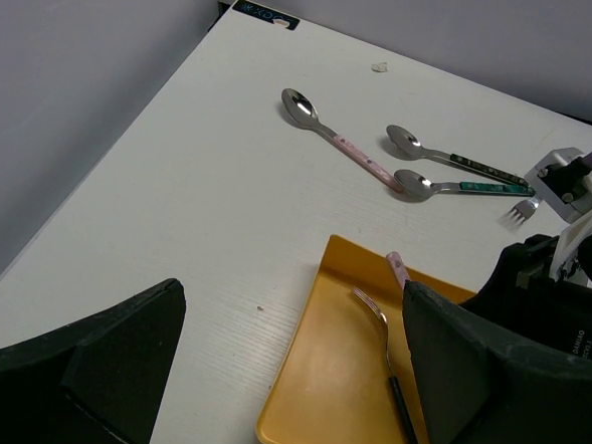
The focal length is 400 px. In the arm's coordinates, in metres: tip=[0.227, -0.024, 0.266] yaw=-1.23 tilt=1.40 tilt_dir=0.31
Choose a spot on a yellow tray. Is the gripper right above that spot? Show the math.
Yellow tray: at (328, 416)
Where the gripper would land: (255, 396)
Offset right in the image ≈ 0.069 m
Offset up in the image ≈ -0.017 m
Image right, in the arm's axes = (cos(yaw), sin(yaw)) = (cos(-1.23), sin(-1.23)) = (0.334, -0.942)
Image up, in the arm's axes = (-sin(yaw), cos(yaw)) = (0.942, 0.334)
Move = offset right * image right + offset up * image up = 0.069 * (0.334, -0.942) + (-0.017) * (0.942, 0.334) = (0.007, -0.071) m
New position = tip + move = (0.227, -0.024) + (0.007, -0.071) = (0.234, -0.095) m
Length of the move = sqrt(0.007^2 + (-0.071)^2) = 0.071 m
Lined up (within 0.02 m)? 0.071 >= 0.02, so no
